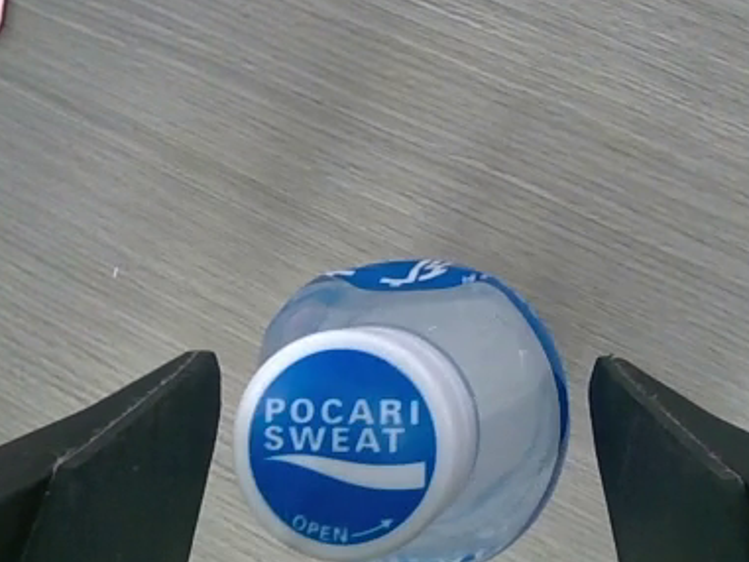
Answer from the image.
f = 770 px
Input: Is the gap between the fingertips and the beverage bottle near (x=402, y=423) smaller than 8.6 cm? Reply YES or NO.
Output: YES
